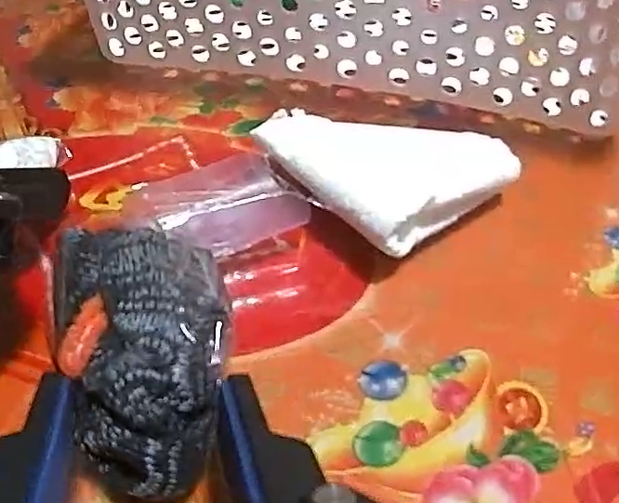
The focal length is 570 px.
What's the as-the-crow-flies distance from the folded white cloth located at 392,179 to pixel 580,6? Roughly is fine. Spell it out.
Eleven centimetres
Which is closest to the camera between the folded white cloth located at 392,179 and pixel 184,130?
The folded white cloth located at 392,179
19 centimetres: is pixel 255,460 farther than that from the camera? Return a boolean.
False
